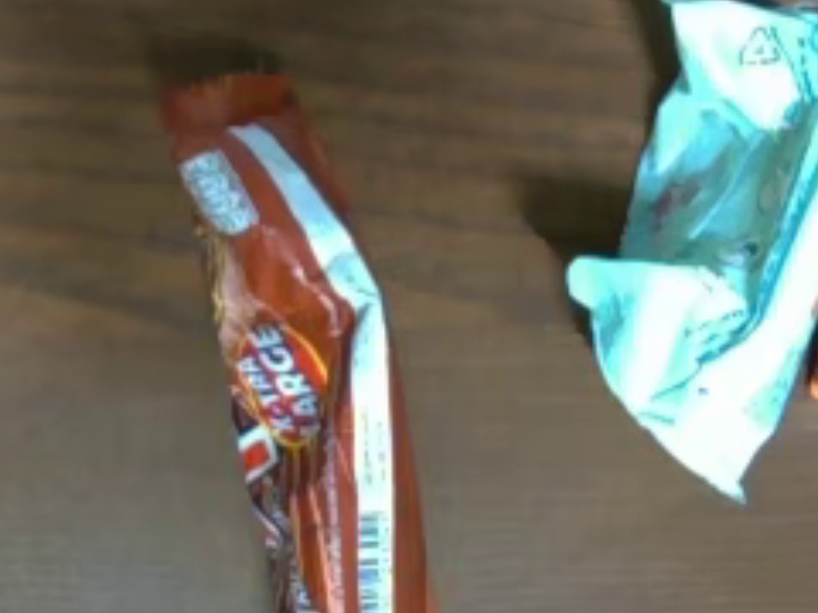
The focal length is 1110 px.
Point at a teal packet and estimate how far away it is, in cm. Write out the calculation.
Position in the image: (765, 141)
Opposite edges: (657, 439), (786, 8)
Apparent size = √((786 - 657)² + (439 - 8)²) = 450 px
Physical size ≈ 10.4 cm
Distance = focal length × physical size / apparent size = 1110 × 10.4 / 450 = 25.7 cm
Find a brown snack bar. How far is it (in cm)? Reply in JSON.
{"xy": [305, 335], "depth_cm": 25.8}
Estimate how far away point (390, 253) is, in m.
0.286
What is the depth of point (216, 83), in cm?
25.7
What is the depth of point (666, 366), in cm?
25.5
